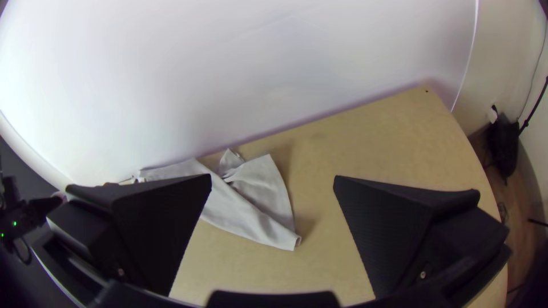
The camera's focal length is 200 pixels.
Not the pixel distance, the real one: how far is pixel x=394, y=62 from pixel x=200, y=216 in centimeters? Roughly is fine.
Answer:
56 cm.
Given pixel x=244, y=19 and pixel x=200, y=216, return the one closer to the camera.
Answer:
Pixel x=244, y=19.
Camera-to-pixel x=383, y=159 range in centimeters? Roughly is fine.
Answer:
32 cm.
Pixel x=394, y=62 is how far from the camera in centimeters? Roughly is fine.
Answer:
37 cm.
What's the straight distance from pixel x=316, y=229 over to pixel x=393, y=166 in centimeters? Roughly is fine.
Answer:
17 cm.
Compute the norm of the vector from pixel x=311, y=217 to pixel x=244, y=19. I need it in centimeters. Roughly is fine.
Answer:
35 cm.
